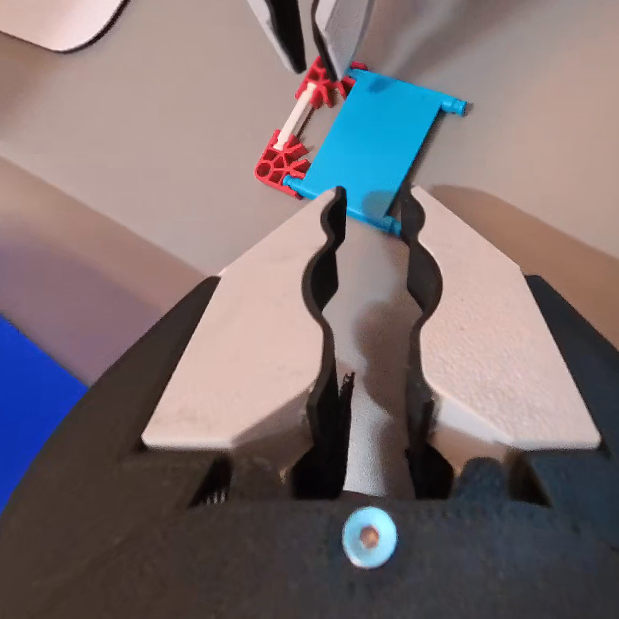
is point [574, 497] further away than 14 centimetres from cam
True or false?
False
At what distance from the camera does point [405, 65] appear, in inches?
About 6.5 inches
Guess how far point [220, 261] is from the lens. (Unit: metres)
About 0.188 metres
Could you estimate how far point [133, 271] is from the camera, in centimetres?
About 20.4 centimetres
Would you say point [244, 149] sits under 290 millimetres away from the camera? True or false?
True
